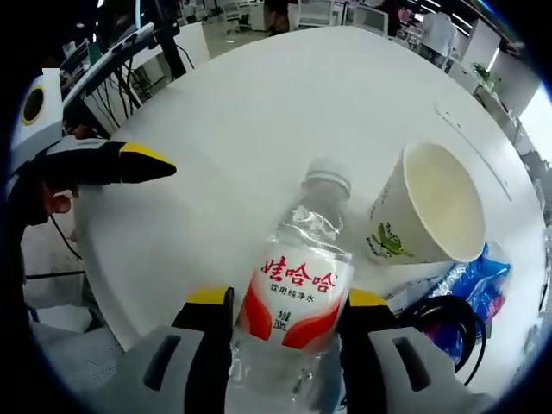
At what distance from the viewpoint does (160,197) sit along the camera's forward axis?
0.488 feet

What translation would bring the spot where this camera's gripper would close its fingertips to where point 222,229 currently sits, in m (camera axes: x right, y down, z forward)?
(-0.060, -0.040, 0.010)

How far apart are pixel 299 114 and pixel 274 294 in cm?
18.3

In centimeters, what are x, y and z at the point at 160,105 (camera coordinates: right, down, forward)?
(-20.1, -17.0, 20.9)

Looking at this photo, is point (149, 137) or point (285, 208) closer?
point (285, 208)

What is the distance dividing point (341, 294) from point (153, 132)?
27.5 centimetres

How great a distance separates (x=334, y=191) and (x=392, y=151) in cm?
11.7

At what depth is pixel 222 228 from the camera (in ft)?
0.452

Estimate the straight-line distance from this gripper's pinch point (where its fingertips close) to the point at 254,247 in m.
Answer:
0.043

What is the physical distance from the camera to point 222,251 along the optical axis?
0.132 meters

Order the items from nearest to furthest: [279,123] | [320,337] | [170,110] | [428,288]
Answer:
1. [320,337]
2. [428,288]
3. [279,123]
4. [170,110]

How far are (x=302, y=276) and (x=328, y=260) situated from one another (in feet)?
0.044

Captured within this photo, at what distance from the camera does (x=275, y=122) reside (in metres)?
0.179

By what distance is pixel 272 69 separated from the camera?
22.9cm

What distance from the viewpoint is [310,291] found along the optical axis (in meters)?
0.072

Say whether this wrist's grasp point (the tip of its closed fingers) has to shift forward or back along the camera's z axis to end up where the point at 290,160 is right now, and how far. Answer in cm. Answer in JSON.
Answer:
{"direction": "forward", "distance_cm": 3.2}

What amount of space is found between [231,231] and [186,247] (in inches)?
1.64

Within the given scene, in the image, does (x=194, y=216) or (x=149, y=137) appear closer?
(x=194, y=216)

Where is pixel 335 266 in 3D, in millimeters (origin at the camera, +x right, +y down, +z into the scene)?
(23, 25, 77)

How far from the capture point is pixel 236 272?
0.126 meters

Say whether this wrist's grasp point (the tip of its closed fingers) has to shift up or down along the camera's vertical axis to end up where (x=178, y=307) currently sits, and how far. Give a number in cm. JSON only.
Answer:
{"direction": "down", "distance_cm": 2.3}

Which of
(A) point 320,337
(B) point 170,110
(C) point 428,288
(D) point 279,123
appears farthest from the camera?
(B) point 170,110

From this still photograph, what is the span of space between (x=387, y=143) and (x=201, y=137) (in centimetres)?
20.6

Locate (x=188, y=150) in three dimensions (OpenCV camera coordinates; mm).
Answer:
(-102, -64, 168)

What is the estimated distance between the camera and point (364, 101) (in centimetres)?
19.9

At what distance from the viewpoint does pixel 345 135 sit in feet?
0.566

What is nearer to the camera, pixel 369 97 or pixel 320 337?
pixel 320 337
